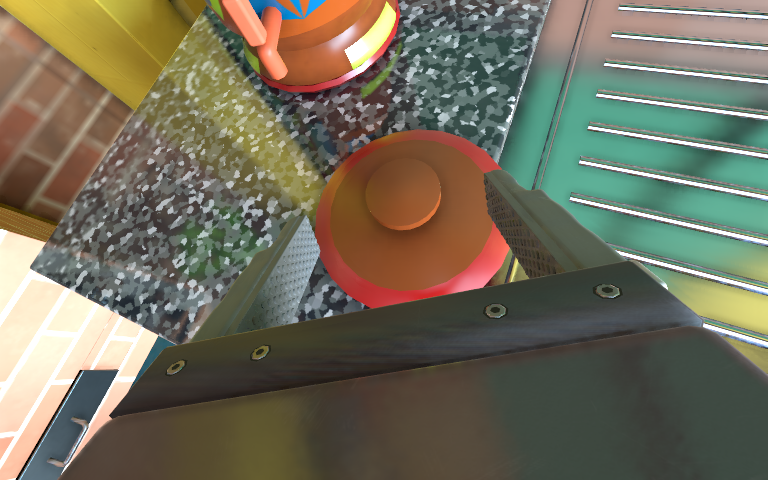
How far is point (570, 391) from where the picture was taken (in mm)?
48

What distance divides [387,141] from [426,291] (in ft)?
0.47

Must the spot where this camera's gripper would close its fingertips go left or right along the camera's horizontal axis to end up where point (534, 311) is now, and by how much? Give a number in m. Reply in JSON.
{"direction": "right", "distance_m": 0.021}

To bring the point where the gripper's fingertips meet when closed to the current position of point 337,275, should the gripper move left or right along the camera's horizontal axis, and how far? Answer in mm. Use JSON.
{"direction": "left", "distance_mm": 45}

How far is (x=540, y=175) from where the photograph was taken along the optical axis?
322mm

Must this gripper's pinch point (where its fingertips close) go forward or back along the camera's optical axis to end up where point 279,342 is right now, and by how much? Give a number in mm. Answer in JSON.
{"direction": "back", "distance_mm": 110}

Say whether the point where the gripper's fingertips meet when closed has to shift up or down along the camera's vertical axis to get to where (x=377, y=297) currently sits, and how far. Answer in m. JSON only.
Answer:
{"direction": "down", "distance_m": 0.058}

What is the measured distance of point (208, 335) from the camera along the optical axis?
0.10 metres

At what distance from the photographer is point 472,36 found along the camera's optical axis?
360mm

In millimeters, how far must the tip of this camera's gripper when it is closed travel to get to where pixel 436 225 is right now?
85

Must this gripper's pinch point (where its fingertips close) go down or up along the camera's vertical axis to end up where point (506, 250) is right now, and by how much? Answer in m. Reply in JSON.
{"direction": "down", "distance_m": 0.022}

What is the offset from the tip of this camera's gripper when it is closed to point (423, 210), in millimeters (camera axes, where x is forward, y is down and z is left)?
(55, -7, -21)

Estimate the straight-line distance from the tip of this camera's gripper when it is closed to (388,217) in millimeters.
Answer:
59

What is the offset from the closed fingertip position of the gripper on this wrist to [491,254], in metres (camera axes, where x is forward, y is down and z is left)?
(0.071, 0.025, -0.074)

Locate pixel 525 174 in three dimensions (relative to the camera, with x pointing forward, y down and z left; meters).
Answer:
(0.329, -0.063, -0.137)

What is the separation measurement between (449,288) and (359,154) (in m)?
0.15

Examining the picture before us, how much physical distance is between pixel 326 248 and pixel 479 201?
0.13 meters

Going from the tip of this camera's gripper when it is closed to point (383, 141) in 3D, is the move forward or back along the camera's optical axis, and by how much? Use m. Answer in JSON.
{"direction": "forward", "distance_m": 0.127}

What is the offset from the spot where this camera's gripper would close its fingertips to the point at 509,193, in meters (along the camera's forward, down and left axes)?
(-0.043, -0.006, -0.045)

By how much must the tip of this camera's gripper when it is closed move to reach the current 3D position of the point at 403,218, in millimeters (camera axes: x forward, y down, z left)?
(56, -1, -7)
